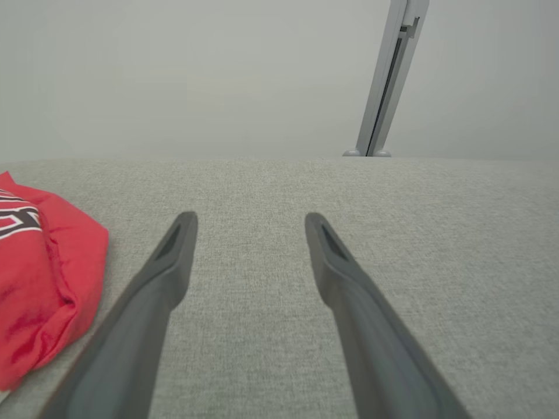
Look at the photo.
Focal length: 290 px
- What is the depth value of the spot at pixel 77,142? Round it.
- Roughly 59 cm.
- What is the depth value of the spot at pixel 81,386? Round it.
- Roughly 5 cm.
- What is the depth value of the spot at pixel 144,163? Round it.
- Roughly 31 cm.
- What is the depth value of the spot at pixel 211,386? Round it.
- Roughly 13 cm.
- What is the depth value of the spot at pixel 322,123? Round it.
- Roughly 61 cm.
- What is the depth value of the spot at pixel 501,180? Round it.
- Roughly 31 cm.
